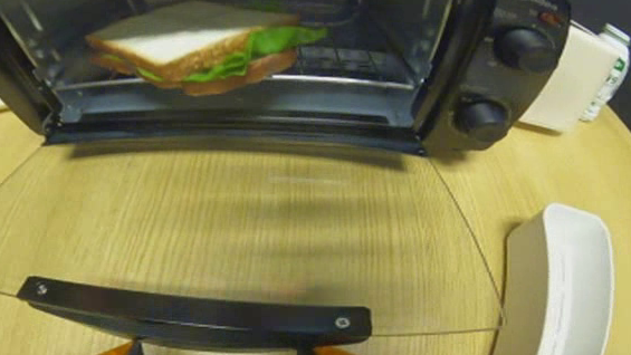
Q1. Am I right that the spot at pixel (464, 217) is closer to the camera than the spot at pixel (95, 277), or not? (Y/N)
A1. N

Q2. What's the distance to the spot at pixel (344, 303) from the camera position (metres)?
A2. 0.216 meters

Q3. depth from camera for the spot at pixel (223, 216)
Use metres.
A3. 0.241 meters

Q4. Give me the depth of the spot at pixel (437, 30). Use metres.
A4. 0.197 meters

